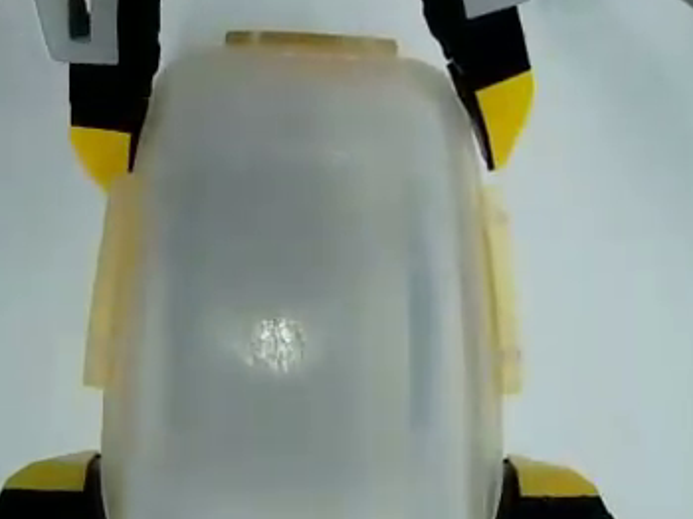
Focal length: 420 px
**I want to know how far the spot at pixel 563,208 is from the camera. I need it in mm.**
roughly 221 mm

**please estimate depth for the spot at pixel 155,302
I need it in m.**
roughly 0.131 m

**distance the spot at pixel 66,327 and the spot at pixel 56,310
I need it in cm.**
roughly 1.1 cm

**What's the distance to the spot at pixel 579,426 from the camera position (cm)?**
roughly 18.2 cm

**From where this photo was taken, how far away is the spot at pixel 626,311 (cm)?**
roughly 20.7 cm

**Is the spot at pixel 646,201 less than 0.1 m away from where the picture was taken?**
no

